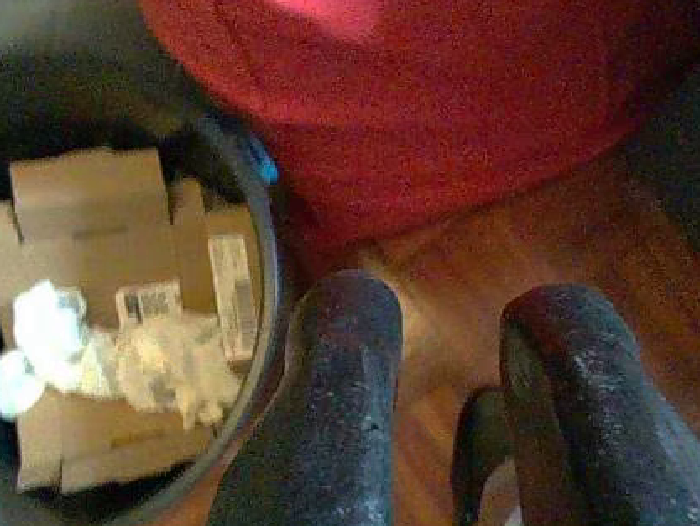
* **the dark round bin at [255, 363] z distance from camera:** 15.6 inches
* **proximity winner the point at [514, 9] vs the point at [576, 98]:** the point at [514, 9]
* **Euclidean distance the dark round bin at [255, 363] to the point at [106, 439]:** 6.8 inches
* **depth reading for the point at [106, 439]:** 19.6 inches
